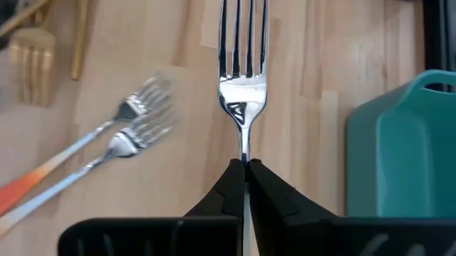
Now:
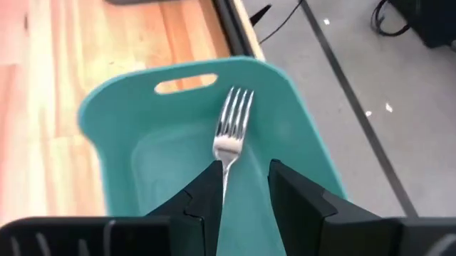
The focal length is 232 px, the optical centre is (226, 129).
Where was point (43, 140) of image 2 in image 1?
[291, 94]
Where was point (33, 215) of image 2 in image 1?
[281, 149]
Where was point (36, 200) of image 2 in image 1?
[284, 139]
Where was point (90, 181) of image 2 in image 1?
[316, 139]
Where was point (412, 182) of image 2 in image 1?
hidden
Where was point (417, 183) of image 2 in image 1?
hidden
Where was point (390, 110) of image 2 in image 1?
hidden
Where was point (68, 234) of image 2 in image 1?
on the gripper
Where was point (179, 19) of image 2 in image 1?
[396, 23]
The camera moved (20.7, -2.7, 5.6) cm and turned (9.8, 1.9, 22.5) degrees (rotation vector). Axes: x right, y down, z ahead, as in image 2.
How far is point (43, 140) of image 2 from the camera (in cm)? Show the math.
Same point in image 1: (291, 94)
Lens distortion: small
Without the rotation = (291, 94) rotated by (-9.8, -1.9, -22.5) degrees = (272, 113)
Parallax in x = 272 - 43 = 229 px
Pixels from centre = 272 - 226 = 46 px
Depth = (focal length * move right - pixels from centre * move ahead) / parallax = (232 * 20.7 - 46 * 5.6) / 229 = (4802.4 - 257.6) / 229 = 4544.8 / 229 = 19.8 cm
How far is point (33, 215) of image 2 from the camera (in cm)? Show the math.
Same point in image 1: (281, 149)
Lens distortion: small
Without the rotation = (281, 149) rotated by (-9.8, -1.9, -22.5) degrees = (285, 167)
Parallax in x = 285 - 33 = 252 px
Pixels from centre = 285 - 226 = 59 px
Depth = (focal length * move right - pixels from centre * move ahead) / parallax = (232 * 20.7 - 59 * 5.6) / 252 = (4802.4 - 330.4) / 252 = 4472 / 252 = 17.7 cm
